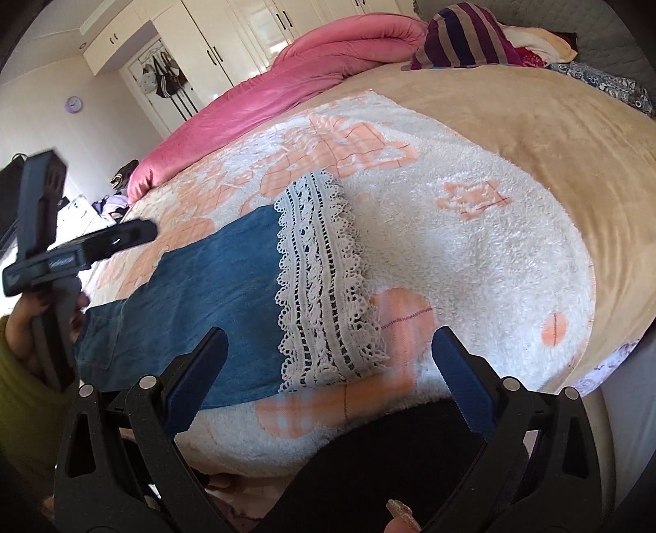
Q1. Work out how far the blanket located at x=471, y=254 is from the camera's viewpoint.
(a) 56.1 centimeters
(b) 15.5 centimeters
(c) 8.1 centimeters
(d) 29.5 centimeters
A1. (b)

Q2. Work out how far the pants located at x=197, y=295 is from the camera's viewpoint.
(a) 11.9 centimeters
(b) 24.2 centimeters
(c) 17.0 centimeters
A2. (b)

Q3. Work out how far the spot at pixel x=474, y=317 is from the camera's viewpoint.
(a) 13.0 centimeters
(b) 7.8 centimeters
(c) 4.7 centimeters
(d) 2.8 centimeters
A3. (a)

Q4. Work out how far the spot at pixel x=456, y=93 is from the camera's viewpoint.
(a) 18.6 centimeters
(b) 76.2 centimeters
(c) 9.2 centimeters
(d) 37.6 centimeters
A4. (d)

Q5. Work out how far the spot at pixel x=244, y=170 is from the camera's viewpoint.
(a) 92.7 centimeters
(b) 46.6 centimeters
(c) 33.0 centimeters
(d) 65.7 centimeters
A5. (b)

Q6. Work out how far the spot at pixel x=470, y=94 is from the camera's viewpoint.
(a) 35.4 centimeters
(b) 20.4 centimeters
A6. (a)

